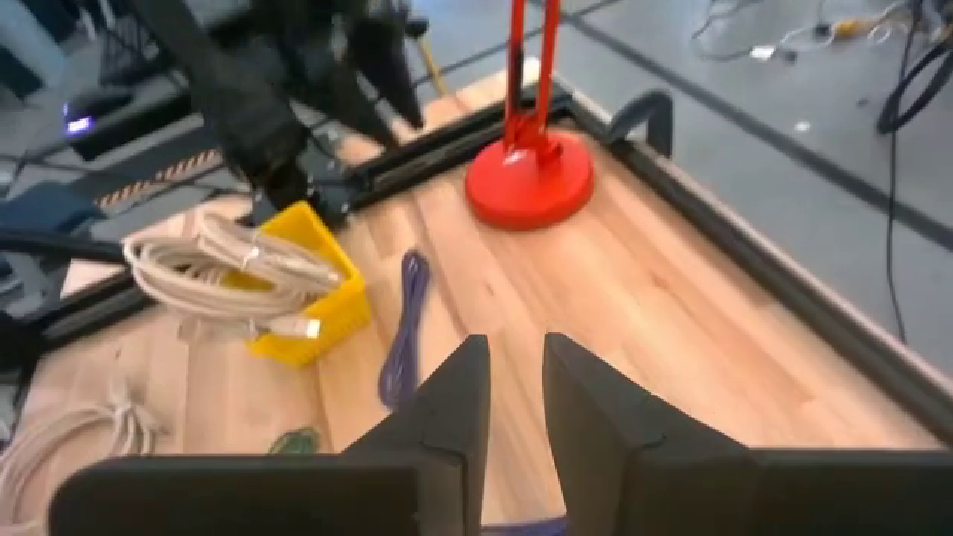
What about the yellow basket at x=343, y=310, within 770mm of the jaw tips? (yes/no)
Yes

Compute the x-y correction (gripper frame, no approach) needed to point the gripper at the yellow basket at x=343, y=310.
Left: 131mm, then down: 137mm

